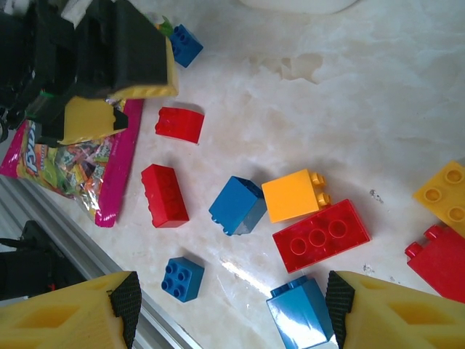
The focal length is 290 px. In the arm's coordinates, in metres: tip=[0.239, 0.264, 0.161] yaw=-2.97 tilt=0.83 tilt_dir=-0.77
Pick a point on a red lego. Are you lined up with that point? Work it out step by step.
Red lego: at (335, 229)
Going straight down, the gripper lands at: (332, 256)
Error right in the image ≈ 0.003 m
Error up in the image ≈ 0.019 m
Image right, in the arm's axes = (cos(yaw), sin(yaw)) = (cos(-2.97), sin(-2.97)) = (-0.985, -0.171)
Image up, in the arm's axes = (-sin(yaw), cos(yaw)) = (0.171, -0.985)
Move = error right × image right + error up × image up = 0.003 × (-0.985, -0.171) + 0.019 × (0.171, -0.985) = (0.000, -0.019) m
New position = tip + move = (0.239, 0.264) + (0.000, -0.019) = (0.239, 0.245) m
Distance to move = √(0.000² + (-0.019)²) = 0.019 m
Lined up (within 0.02 m)? 0.019 < 0.02, so yes
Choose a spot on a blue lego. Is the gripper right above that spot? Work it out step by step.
Blue lego: at (237, 209)
Going straight down, the gripper lands at: (332, 256)
Error right in the image ≈ -0.070 m
Error up in the image ≈ 0.036 m
Image right, in the arm's axes = (cos(yaw), sin(yaw)) = (cos(-2.97), sin(-2.97)) = (-0.985, -0.171)
Image up, in the arm's axes = (-sin(yaw), cos(yaw)) = (0.171, -0.985)
Move = error right × image right + error up × image up = -0.070 × (-0.985, -0.171) + 0.036 × (0.171, -0.985) = (0.075, -0.023) m
New position = tip + move = (0.239, 0.264) + (0.075, -0.023) = (0.314, 0.241) m
Distance to move = √(0.075² + (-0.023)²) = 0.078 m
Lined up (within 0.02 m)? 0.078 ≥ 0.02, so no
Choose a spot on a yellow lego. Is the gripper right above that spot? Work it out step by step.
Yellow lego: at (294, 195)
Going straight down, the gripper lands at: (332, 256)
Error right in the image ≈ -0.022 m
Error up in the image ≈ 0.043 m
Image right, in the arm's axes = (cos(yaw), sin(yaw)) = (cos(-2.97), sin(-2.97)) = (-0.985, -0.171)
Image up, in the arm's axes = (-sin(yaw), cos(yaw)) = (0.171, -0.985)
Move = error right × image right + error up × image up = -0.022 × (-0.985, -0.171) + 0.043 × (0.171, -0.985) = (0.029, -0.039) m
New position = tip + move = (0.239, 0.264) + (0.029, -0.039) = (0.268, 0.225) m
Distance to move = √(0.029² + (-0.039)²) = 0.049 m
Lined up (within 0.02 m)? 0.049 ≥ 0.02, so no
